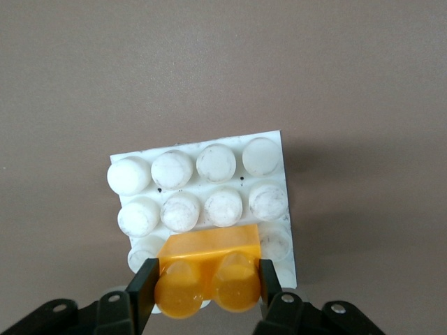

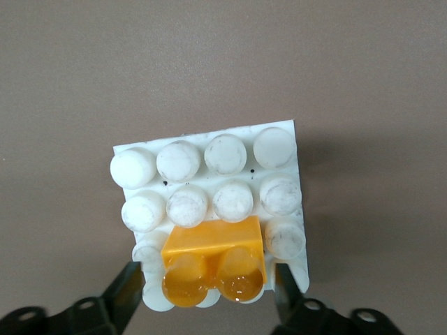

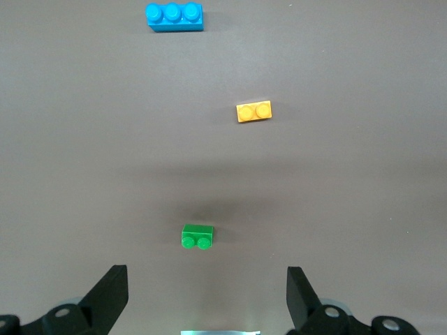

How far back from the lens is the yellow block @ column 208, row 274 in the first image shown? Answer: around 15.7 cm
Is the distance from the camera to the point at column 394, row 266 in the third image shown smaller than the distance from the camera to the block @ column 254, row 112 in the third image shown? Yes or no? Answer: no
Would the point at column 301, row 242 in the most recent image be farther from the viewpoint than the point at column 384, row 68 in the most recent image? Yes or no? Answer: yes
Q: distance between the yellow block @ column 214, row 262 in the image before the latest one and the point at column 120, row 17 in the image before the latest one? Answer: around 16.6 cm
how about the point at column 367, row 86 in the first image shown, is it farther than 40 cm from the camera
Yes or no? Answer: no
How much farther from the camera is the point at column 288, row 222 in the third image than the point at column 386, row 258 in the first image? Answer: 37.4 cm
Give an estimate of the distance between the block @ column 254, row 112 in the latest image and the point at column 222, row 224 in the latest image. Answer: around 25.1 cm
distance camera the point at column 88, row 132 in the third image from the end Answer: around 20.1 cm
